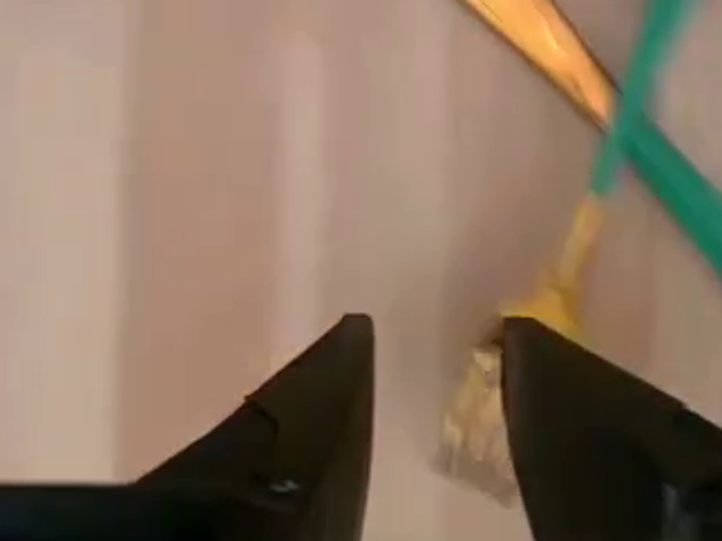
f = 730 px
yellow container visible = false
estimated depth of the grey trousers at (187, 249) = not in the image
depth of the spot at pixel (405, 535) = 19 centimetres
